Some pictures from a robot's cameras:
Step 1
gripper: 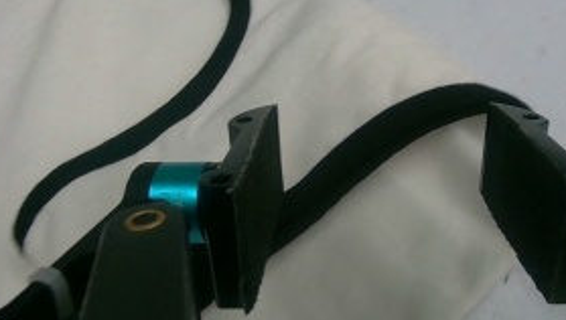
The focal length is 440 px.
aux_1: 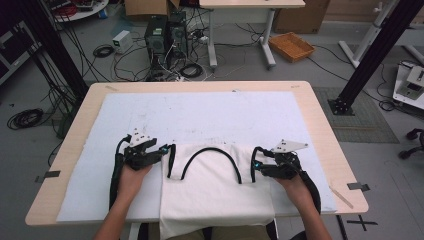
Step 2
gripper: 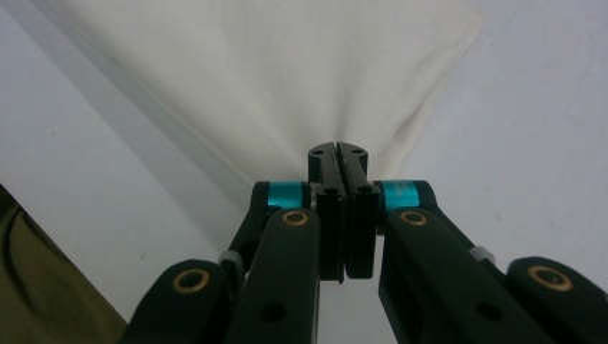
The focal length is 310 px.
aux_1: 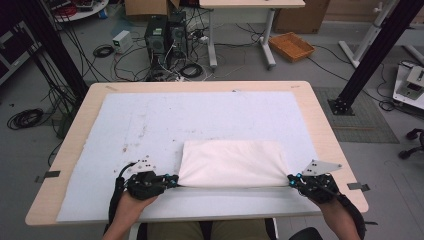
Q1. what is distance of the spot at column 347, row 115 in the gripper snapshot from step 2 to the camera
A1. 16.6 centimeters.

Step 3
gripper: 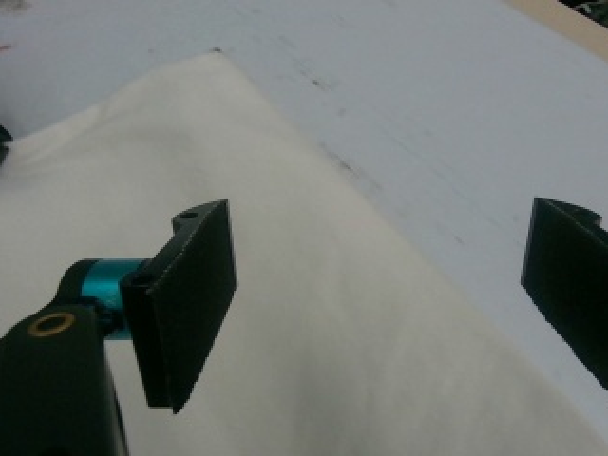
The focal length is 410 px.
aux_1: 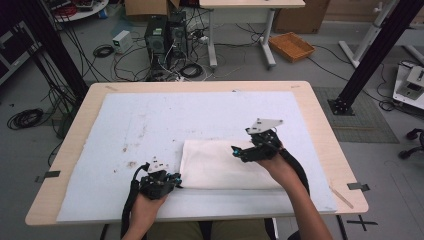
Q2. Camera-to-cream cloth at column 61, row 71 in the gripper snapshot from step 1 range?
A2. 18.0 centimeters.

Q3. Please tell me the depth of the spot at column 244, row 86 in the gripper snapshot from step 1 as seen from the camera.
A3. 16.4 centimeters.

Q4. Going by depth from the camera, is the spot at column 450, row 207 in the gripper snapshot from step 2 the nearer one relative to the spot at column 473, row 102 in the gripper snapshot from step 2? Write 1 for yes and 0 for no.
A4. 1

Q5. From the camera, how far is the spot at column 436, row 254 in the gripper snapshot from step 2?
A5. 6.1 centimeters.

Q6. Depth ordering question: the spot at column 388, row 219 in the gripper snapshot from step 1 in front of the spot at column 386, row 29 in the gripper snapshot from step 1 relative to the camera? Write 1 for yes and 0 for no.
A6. 1

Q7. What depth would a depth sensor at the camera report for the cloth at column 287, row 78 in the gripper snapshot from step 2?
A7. 16.8 centimeters.

